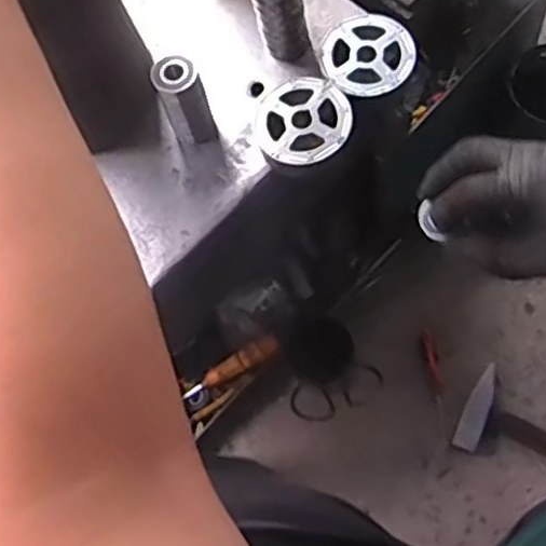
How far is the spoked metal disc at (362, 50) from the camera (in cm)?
59.1
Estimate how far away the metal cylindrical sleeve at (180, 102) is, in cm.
56.3
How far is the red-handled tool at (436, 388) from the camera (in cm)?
93.8
